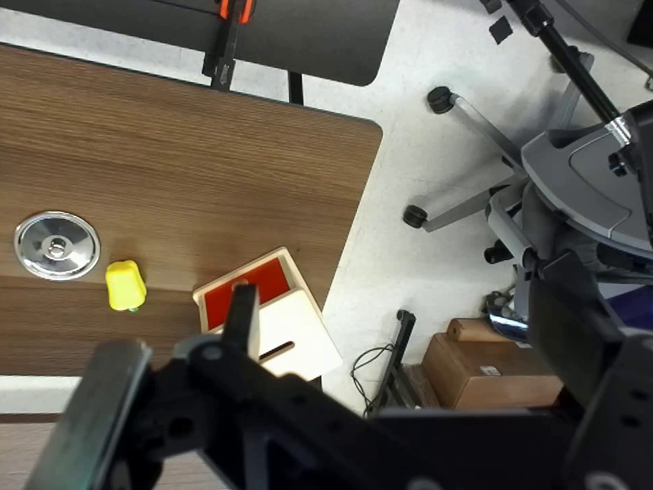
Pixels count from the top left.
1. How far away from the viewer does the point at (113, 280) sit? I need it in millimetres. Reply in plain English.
Along the camera's viewing axis, the point at (113, 280) is 621 millimetres out.
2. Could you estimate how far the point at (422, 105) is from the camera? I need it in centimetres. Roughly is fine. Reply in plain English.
Along the camera's viewing axis, the point at (422, 105) is 150 centimetres out.
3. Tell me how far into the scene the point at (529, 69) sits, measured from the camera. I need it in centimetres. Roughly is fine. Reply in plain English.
From the viewpoint of this photo, the point at (529, 69) is 152 centimetres away.
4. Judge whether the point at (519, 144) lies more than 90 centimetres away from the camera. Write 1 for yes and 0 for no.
1
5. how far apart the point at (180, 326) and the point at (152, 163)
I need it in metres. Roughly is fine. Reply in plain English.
The point at (152, 163) lies at a distance from the point at (180, 326) of about 0.25 metres.
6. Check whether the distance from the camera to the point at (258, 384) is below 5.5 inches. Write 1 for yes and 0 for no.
1
